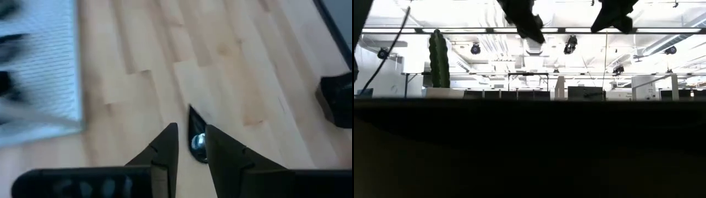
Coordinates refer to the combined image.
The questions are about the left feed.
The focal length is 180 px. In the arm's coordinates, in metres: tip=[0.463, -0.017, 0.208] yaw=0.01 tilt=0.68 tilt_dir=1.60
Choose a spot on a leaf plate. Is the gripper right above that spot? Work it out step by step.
Leaf plate: pixel (196, 141)
Spot straight below the gripper: (185, 150)
Offset right in the picture ≈ 0.017 m
Offset up in the picture ≈ 0.013 m
Picture right, in the arm's axes = (cos(yaw), sin(yaw)) = (cos(0.01), sin(0.01)) = (1.000, 0.010)
Picture up, in the arm's axes = (-sin(yaw), cos(yaw)) = (-0.010, 1.000)
Move = offset right · picture right + offset up · picture up = 0.017 · (1.000, 0.010) + 0.013 · (-0.010, 1.000) = (0.017, 0.013) m
New position = tip + move = (0.463, -0.017) + (0.017, 0.013) = (0.480, -0.004) m
Length of the move = √(0.017² + 0.013²) = 0.021 m
Lined up (within 0.02 m)? 0.021 ≥ 0.02, so no
